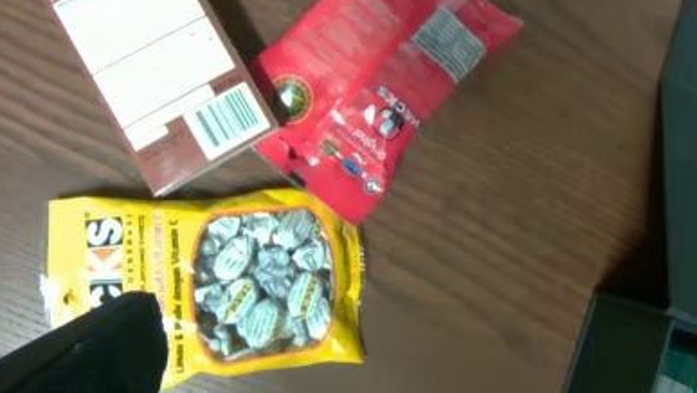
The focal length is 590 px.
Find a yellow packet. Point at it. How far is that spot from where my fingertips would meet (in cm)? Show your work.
Where the fingertips would meet: pixel (422, 325), depth ≈ 9.5 cm
Yellow packet: pixel (245, 262), depth ≈ 32.4 cm
Ahead = object depth − fingertip depth = 32.4 − 9.5 = 22.9 cm
Right of the fingertips ≈ -10.0 cm
Down from the fingertips ≈ 4.6 cm
Total distance = √(ahead² + right² + down²) = √(22.9² + (-10.0)² + 4.6²) = 25.4 cm
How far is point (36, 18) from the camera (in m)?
0.34
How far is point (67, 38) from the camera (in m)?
0.32
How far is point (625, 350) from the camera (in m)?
0.34
